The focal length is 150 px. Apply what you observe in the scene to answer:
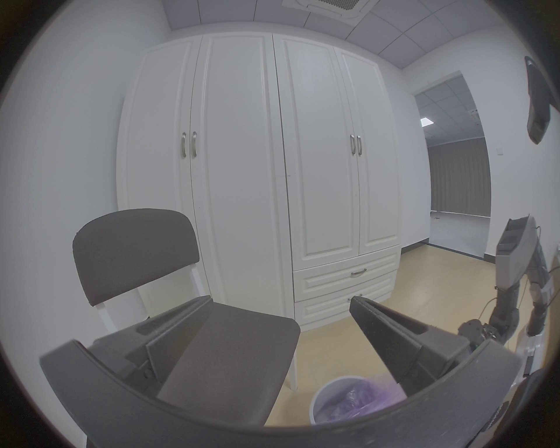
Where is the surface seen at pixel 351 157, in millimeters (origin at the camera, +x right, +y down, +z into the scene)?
(371, -344, 696)

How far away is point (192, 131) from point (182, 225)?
41.1cm

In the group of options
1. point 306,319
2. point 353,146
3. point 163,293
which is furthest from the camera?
point 306,319

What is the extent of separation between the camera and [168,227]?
0.396m

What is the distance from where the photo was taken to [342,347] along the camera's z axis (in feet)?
2.087

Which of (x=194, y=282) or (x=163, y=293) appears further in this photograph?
(x=163, y=293)

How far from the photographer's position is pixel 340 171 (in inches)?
27.30

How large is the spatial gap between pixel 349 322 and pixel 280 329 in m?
0.723

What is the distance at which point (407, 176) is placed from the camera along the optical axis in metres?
1.459

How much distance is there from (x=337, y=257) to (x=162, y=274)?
2.483ft

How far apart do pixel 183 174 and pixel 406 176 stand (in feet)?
7.165

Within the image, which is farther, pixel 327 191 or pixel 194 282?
pixel 327 191

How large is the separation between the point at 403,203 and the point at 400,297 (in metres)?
0.729

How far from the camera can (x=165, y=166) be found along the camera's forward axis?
1.697 feet

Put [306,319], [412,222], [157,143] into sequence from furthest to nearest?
[412,222] > [306,319] > [157,143]

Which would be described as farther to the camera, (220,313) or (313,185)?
(313,185)

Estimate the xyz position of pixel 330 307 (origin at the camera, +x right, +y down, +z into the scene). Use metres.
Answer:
(0.307, 0.498, 0.802)

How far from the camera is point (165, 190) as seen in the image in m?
0.532

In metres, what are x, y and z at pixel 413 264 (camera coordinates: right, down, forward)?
(1.538, 0.458, 1.348)

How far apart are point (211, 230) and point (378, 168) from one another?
93.0 centimetres

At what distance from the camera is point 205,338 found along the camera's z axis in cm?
32.0

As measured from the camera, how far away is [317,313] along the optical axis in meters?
0.786

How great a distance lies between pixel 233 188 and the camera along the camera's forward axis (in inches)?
23.54
